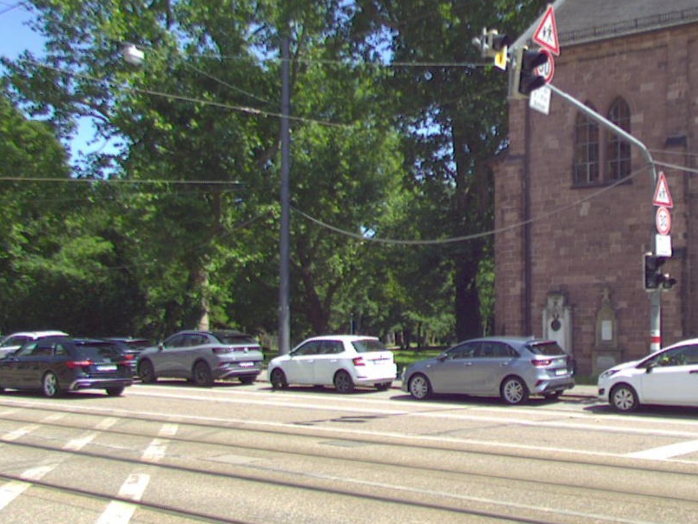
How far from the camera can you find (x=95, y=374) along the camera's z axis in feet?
68.1

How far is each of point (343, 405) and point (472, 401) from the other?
11.2ft

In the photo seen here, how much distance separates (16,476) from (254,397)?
1424 cm

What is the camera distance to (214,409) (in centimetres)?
2005

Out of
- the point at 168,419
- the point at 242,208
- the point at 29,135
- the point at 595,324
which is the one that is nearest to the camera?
the point at 168,419

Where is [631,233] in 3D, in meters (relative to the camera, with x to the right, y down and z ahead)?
(7.93, -0.81, 23.56)

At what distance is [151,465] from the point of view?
34.2 ft

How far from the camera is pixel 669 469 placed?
30.6 ft

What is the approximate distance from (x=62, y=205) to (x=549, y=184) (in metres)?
22.6

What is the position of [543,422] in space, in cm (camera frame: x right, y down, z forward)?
(373, 297, 1603)

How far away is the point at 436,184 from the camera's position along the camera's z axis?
42822mm

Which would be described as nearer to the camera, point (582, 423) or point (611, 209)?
point (582, 423)

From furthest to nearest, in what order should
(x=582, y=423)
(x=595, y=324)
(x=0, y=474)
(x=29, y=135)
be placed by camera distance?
(x=29, y=135)
(x=595, y=324)
(x=582, y=423)
(x=0, y=474)

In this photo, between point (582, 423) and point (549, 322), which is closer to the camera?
point (582, 423)

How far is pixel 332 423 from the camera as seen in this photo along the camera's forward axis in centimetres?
1592

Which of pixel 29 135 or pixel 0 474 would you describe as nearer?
pixel 0 474

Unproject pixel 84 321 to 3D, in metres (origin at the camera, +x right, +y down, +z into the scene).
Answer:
(-12.66, 2.93, 44.40)

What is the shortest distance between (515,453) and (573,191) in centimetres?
1503

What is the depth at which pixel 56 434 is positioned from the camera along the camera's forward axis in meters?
14.8

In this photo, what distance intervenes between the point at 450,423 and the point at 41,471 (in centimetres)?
769

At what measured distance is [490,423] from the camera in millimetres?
15716

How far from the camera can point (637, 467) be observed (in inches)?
375

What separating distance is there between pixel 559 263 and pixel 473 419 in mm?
9472
